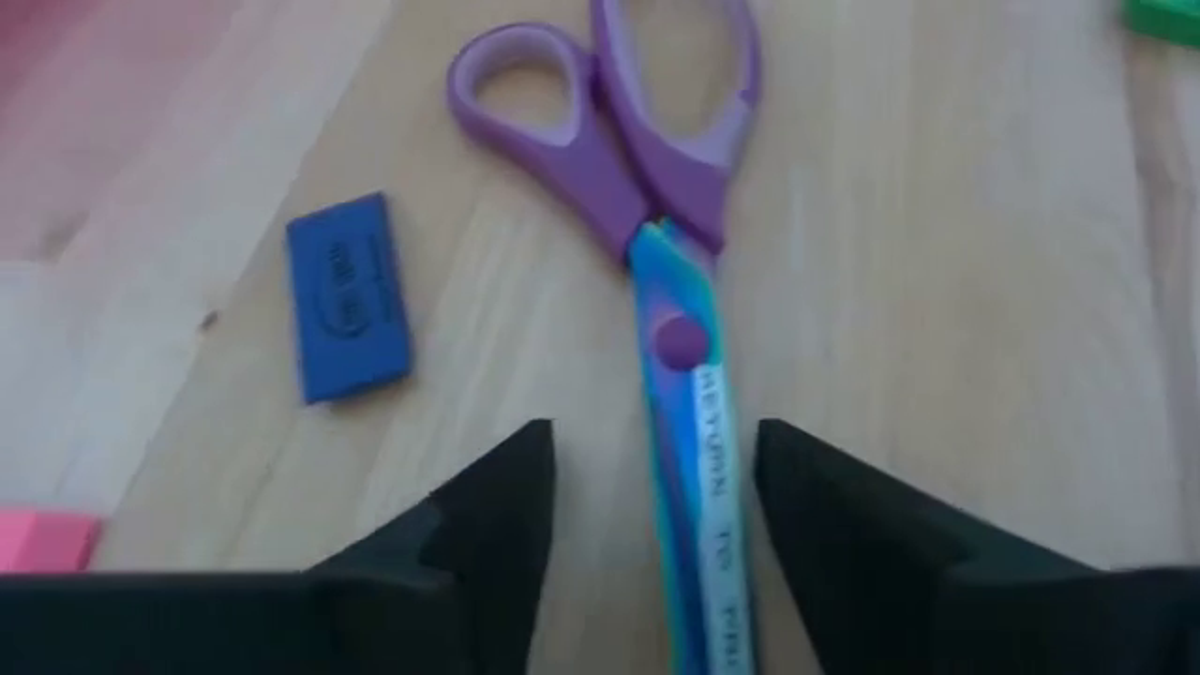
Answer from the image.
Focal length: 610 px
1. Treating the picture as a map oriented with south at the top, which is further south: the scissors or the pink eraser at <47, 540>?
the scissors
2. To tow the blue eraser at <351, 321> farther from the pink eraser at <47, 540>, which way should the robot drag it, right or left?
right
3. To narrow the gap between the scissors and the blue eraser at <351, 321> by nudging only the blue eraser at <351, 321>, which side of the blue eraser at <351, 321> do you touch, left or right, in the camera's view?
left
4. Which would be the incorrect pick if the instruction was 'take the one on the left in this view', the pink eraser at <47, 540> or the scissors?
the scissors
